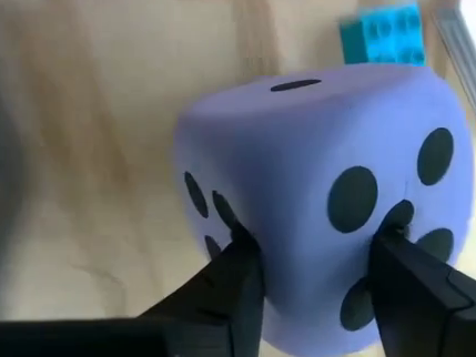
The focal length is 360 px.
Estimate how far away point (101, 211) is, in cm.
15.3
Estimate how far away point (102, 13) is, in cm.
13.7
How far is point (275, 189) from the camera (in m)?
0.086
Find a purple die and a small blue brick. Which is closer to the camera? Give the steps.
Purple die: pixel (324, 154), depth ≈ 8.5 cm
Small blue brick: pixel (381, 36), depth ≈ 16.3 cm
Depths: 8.5 < 16.3
Answer: purple die
